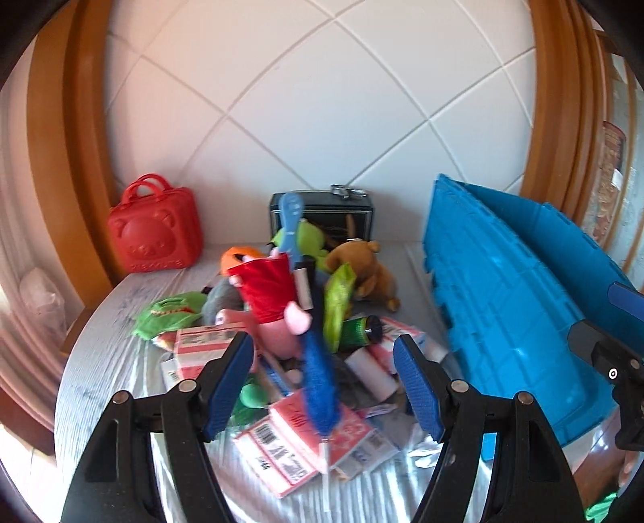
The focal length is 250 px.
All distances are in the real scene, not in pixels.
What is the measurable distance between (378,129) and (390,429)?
0.720 metres

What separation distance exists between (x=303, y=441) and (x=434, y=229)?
1.600ft

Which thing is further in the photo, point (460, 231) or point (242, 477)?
point (460, 231)

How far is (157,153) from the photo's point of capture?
576 millimetres

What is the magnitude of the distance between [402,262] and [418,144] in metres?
0.368

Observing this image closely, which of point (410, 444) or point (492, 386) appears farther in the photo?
point (410, 444)

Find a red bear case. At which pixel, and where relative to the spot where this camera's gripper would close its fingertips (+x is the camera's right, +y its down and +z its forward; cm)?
(155, 229), offset (-44.7, -15.0, 42.5)

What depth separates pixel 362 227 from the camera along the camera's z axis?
0.642m

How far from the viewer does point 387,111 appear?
573mm

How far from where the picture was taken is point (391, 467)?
0.931 feet

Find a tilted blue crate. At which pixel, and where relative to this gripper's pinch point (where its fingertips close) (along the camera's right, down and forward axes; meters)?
(503, 306), offset (0.233, 0.008, 0.120)

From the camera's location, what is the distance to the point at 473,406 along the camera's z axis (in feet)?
0.202

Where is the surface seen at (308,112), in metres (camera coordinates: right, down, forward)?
(-0.034, -0.435, 0.570)

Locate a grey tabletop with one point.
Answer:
(101,342)

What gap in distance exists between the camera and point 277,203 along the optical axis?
613mm

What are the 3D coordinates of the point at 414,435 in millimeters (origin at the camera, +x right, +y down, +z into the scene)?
(154, 267, 322)

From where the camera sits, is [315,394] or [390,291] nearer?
[315,394]

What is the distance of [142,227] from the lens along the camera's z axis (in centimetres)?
54.1

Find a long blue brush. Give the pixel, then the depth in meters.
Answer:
[318, 374], 0.307 meters

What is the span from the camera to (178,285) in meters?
0.617

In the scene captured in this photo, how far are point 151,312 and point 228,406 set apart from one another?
1.604 feet
